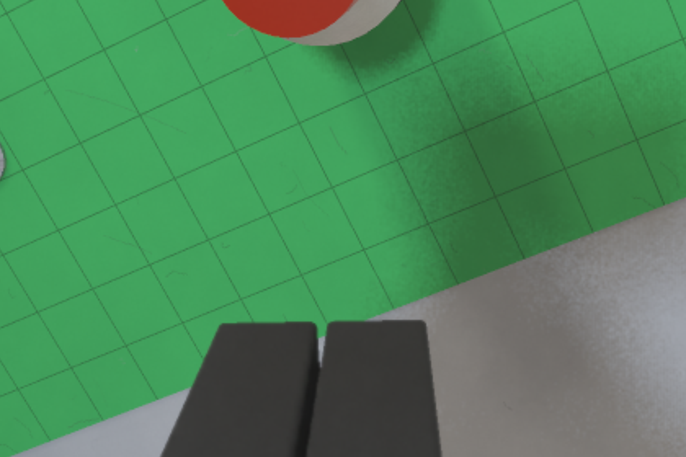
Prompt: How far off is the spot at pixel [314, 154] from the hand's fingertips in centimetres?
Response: about 19.0 cm

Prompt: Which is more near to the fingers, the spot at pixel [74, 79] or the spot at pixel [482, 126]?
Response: the spot at pixel [482, 126]

